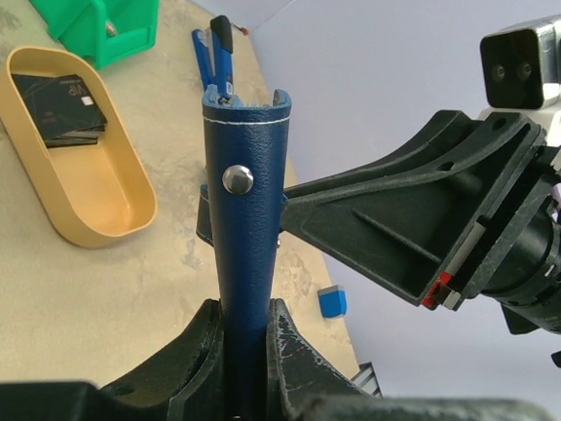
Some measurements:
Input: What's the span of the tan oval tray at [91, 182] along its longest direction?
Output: 19.1 cm
